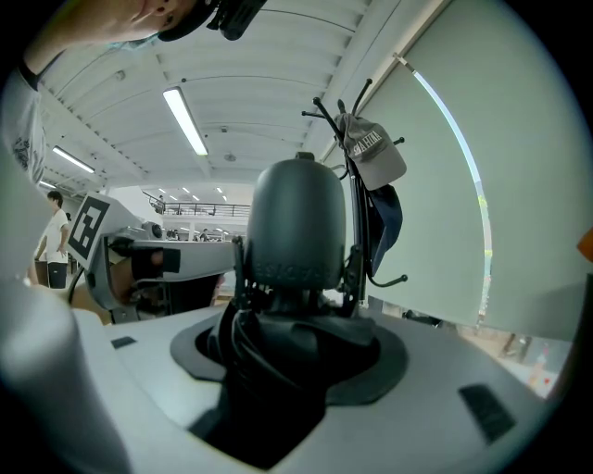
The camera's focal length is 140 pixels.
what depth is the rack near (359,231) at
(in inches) 14.2 in
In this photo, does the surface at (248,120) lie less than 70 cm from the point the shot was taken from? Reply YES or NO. NO
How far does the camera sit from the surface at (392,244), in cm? 32.5 cm
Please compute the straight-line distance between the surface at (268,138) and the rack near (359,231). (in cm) 238.1 cm
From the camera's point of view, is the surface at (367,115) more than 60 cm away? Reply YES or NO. YES
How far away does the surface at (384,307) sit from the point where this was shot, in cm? 102.6 cm
